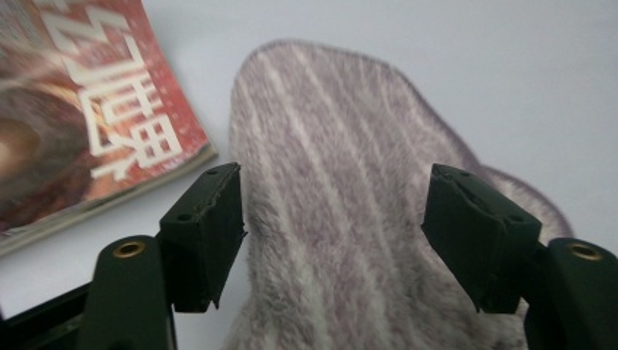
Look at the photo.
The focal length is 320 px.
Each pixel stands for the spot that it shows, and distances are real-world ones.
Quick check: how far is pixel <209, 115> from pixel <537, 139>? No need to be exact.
About 19 cm apart.

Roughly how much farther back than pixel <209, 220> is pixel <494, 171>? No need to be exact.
Pixel <494, 171> sits 9 cm further back.

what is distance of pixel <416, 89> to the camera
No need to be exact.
That's 20 cm.

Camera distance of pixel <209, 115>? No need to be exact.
Close to 18 cm.

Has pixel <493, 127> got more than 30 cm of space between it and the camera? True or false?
false

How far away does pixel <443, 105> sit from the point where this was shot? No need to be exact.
19 cm, roughly.

